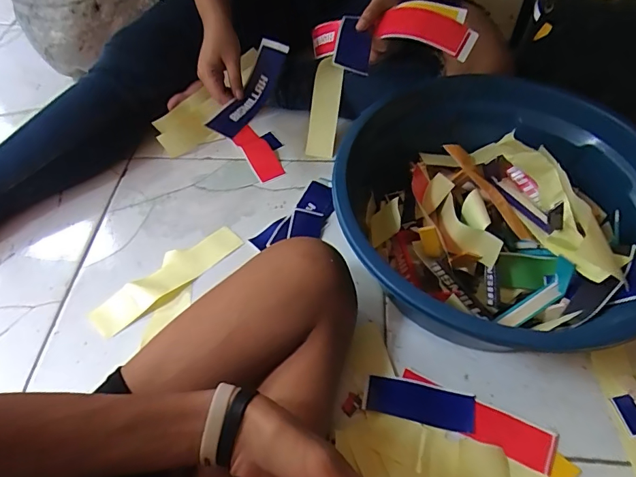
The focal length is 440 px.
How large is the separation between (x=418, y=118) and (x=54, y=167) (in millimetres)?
517

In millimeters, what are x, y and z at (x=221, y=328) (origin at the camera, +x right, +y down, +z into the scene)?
(-85, 80, 391)

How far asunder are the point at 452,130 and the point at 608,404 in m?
0.361

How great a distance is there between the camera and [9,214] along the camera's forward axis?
0.632m

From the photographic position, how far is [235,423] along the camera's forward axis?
32.9 centimetres

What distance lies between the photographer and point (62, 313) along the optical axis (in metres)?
0.541

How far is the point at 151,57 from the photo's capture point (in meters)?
0.665

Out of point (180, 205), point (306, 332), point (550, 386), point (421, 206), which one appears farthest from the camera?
point (180, 205)

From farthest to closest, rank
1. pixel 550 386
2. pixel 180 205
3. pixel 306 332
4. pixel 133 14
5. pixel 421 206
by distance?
pixel 133 14 → pixel 180 205 → pixel 421 206 → pixel 550 386 → pixel 306 332

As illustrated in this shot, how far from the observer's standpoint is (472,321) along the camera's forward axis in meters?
0.381

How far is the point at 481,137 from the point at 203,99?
0.421 metres

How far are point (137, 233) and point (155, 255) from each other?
5.0 cm

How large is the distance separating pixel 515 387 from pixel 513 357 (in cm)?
3.3

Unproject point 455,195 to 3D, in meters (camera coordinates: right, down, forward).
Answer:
(0.175, -0.055, 0.560)

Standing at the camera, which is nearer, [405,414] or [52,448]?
[52,448]

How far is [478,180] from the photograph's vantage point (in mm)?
563

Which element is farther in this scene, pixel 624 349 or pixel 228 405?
pixel 624 349

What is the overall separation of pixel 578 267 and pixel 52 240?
66.2 centimetres

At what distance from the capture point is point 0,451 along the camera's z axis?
30.8cm

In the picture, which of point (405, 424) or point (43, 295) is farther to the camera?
point (43, 295)

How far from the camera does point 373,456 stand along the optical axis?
427 mm

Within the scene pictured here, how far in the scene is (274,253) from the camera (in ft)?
1.479

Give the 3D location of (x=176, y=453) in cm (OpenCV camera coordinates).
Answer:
(-10.5, 15.9, 32.8)
